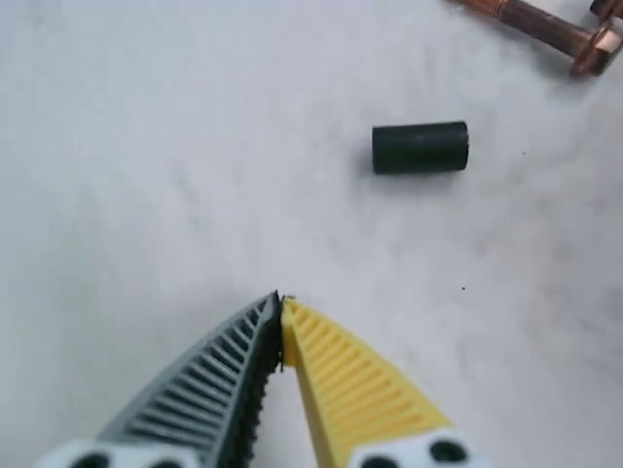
Does the spot at pixel (81, 389) appear deeper in the image than the table at (117, 146)?
1: No
2: Yes
Answer: 1
Distance of the spot at pixel (393, 372) from the lens?
1: 1.8 inches
2: 0.8 inches
3: 3.8 inches
Answer: 3
Depth estimate for the spot at pixel (592, 348), please.
1: 5.5 inches
2: 9.8 inches
Answer: 1
the spot at pixel (228, 294) further than 3 inches from cam
1: No
2: Yes
Answer: 2
So how far away from us is the spot at pixel (68, 370) in this picture?
1: 6.6 inches
2: 9.9 inches
Answer: 1
What depth does the camera see the spot at pixel (21, 301) at?
1: 10.3 inches
2: 7.2 inches
Answer: 2
Depth reading at the spot at pixel (48, 281)?
1: 4.5 inches
2: 7.2 inches
Answer: 2
Using depth, how far is the spot at pixel (21, 301) from the table at (117, 146)?
1: 13.9 inches
2: 6.4 inches
3: 3.0 inches
Answer: 3
